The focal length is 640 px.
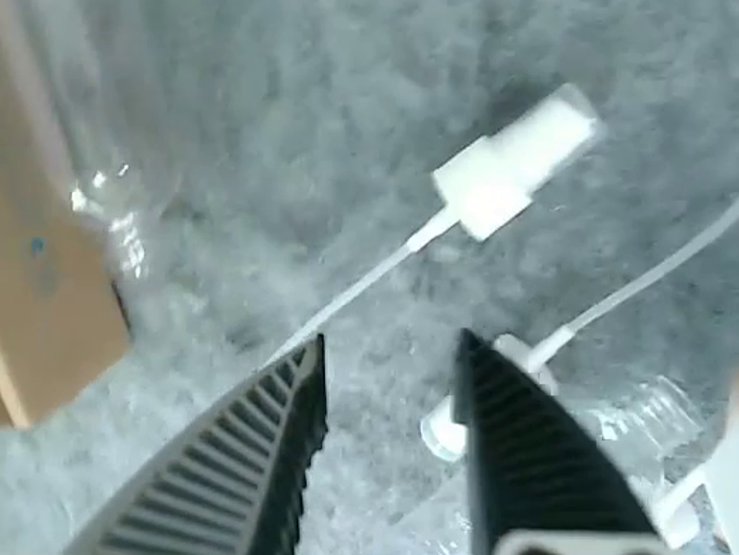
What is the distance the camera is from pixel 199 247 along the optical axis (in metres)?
0.22

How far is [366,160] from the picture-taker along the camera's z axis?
194 mm

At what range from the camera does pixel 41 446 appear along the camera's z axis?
0.27 metres

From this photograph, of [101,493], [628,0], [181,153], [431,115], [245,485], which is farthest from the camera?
[101,493]

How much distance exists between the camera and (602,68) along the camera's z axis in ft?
0.56

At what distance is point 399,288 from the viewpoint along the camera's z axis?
20.3 centimetres

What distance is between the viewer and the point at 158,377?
23.8cm

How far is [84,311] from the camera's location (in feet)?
0.68

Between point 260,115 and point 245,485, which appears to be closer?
point 245,485

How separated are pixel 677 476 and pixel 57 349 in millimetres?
194

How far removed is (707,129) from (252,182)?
133 mm

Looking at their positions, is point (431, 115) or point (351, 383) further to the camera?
point (351, 383)

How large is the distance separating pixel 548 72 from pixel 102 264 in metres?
0.16

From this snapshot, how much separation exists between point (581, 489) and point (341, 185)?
0.13 metres

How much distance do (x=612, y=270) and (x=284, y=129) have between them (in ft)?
0.35

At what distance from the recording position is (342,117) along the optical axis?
0.630ft

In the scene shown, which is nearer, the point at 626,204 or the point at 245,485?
the point at 245,485

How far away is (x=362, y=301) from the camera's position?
207mm

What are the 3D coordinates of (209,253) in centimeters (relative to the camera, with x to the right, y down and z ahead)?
(-5.4, -0.8, 21.7)

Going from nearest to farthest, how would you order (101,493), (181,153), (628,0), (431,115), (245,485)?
(245,485), (628,0), (431,115), (181,153), (101,493)

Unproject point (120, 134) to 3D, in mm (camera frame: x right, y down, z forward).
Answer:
(-81, -47, 213)

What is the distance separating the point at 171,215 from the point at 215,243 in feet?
0.06

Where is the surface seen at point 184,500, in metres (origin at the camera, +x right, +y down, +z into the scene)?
(-0.025, 0.031, 0.089)
